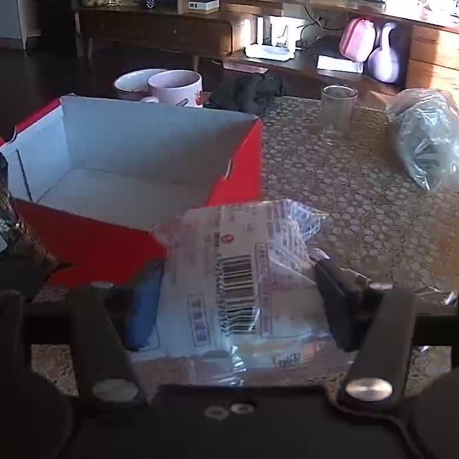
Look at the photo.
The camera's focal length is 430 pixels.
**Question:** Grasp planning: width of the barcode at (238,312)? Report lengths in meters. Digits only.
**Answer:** 0.011

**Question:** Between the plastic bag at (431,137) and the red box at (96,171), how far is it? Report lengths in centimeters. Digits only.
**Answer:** 45.0

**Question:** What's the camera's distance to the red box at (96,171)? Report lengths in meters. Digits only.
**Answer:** 0.573

